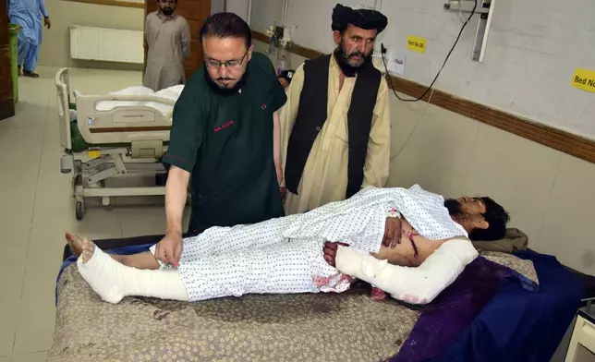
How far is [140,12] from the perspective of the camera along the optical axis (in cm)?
852

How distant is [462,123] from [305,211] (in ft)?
2.86

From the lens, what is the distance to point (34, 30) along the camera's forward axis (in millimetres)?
6562

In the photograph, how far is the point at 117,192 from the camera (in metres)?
3.42

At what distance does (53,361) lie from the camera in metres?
1.33

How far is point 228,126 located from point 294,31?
9.27ft

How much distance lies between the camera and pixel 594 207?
6.47 feet

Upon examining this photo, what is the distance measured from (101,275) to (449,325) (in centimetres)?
105

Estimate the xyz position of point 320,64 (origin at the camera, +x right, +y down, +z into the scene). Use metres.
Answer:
(0.10, -0.52, 2.39)

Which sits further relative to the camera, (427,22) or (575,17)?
(427,22)

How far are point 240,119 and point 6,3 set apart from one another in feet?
14.4

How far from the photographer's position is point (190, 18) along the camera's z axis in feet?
17.5

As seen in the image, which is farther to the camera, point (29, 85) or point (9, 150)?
point (29, 85)

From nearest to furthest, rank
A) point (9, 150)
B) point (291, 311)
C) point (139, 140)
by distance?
point (291, 311), point (139, 140), point (9, 150)

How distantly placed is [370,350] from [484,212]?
0.84 meters

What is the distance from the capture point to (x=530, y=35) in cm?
225

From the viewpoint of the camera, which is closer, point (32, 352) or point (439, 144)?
point (32, 352)

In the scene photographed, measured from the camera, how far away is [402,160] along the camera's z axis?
3084 mm

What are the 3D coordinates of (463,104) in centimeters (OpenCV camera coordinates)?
(80, -37, 258)

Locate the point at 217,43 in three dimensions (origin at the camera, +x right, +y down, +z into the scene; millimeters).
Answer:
(-240, -412, 1610)

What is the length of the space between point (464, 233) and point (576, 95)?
27.3 inches

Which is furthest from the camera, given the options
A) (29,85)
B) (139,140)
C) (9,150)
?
(29,85)

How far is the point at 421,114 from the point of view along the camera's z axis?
2.90 metres
